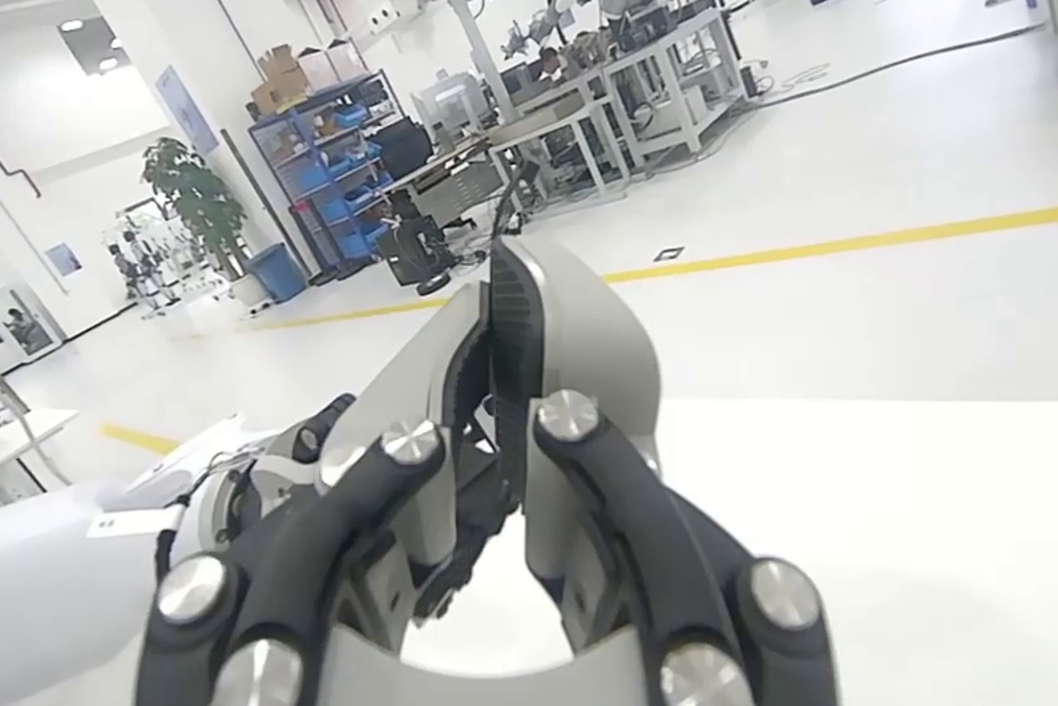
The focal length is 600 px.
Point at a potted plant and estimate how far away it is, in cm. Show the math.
Location: (190, 193)
Edge pixels: (154, 144), (244, 262)
Size in the image = √((244 − 154)² + (262 − 144)²) = 148 px
Physical size ≈ 117.6 cm
Distance from the camera = focal length × physical size ÷ size in the image = 600 × 117.6 ÷ 148 = 476.8 cm
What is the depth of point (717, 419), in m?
0.580
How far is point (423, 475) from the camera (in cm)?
8.4
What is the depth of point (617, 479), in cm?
8.0
